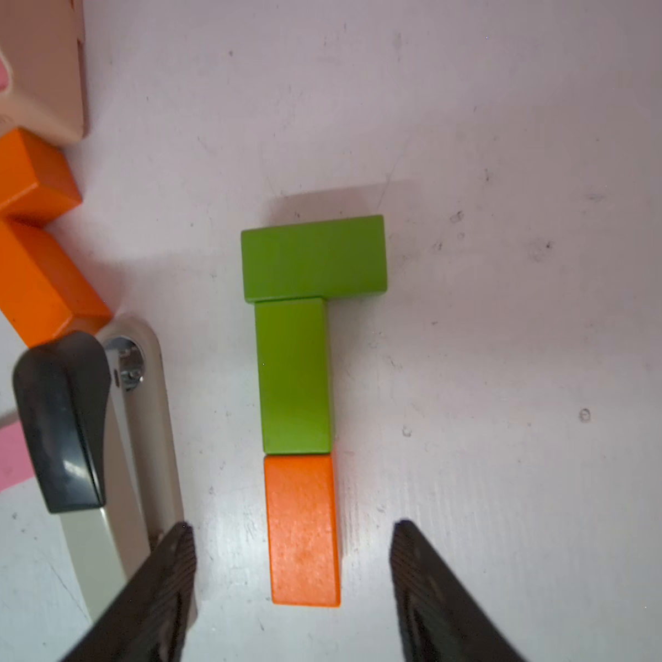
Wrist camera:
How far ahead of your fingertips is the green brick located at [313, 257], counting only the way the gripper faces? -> 0.090 metres or so.
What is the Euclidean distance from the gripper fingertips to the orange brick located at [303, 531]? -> My estimate: 0.067 metres.
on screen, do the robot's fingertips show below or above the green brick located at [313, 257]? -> In the photo, the robot's fingertips are below the green brick located at [313, 257].
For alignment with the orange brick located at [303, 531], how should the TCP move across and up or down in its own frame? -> Move the gripper 0.001 metres to the right and 0.052 metres down.
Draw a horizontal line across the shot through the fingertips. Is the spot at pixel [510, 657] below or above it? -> In the shot, the spot at pixel [510, 657] is below the fingertips.
